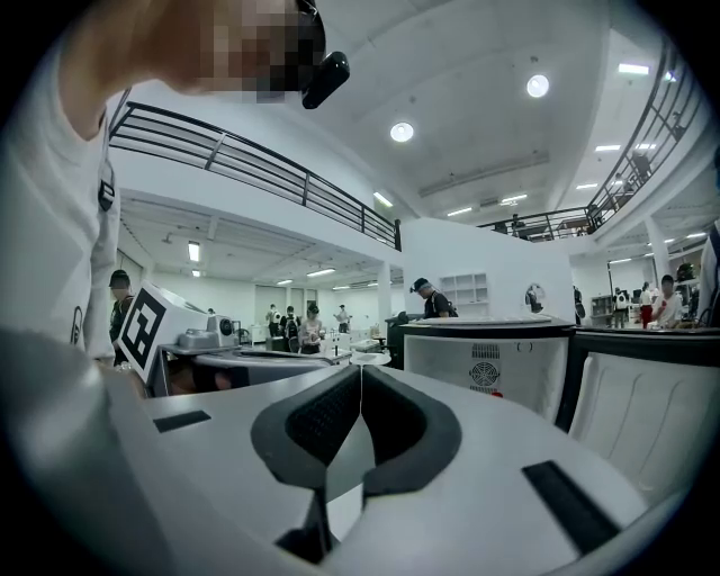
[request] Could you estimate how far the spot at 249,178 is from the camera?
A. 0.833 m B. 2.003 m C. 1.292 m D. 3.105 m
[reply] B.
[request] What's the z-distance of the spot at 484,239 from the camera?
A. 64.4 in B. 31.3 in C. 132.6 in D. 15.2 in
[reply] C.
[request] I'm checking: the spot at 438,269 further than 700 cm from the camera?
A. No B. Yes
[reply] A.
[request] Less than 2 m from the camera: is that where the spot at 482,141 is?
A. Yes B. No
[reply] B.
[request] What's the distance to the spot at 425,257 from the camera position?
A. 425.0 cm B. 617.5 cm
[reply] A.
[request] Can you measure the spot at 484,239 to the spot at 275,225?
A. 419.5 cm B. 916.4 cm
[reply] A.
